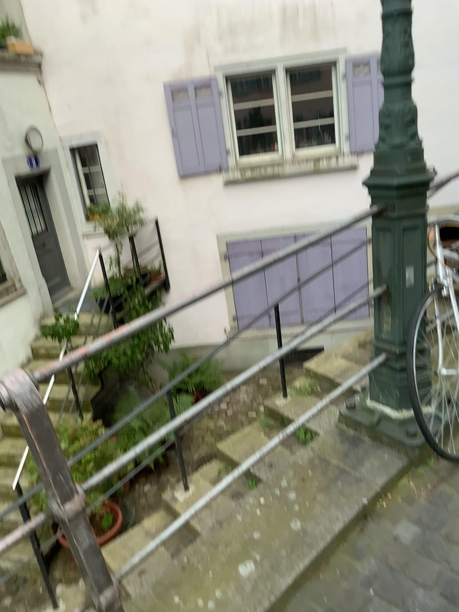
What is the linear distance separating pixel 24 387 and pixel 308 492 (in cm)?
124

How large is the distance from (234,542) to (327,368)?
9.41 feet

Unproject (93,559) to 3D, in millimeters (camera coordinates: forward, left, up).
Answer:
(1262, 341, -635)

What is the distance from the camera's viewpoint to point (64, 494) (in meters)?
1.15

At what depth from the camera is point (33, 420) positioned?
1.09 metres

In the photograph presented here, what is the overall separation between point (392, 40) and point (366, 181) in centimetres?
46

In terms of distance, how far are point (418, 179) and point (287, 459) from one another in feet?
3.92

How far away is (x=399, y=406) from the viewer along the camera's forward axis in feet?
6.86

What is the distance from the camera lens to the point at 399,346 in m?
2.00

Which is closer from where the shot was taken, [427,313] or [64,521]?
[64,521]

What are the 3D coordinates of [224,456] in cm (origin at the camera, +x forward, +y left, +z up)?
(392, 4, -118)

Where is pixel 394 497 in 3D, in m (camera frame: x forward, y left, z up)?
(1.88, -0.61, -0.71)

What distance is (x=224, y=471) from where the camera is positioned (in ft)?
12.5

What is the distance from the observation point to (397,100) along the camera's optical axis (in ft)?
5.71

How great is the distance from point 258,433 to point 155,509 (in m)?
0.96

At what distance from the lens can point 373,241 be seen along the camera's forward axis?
192cm

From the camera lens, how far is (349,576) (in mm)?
1624

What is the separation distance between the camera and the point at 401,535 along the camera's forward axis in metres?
1.73

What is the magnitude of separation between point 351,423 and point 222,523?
69 cm
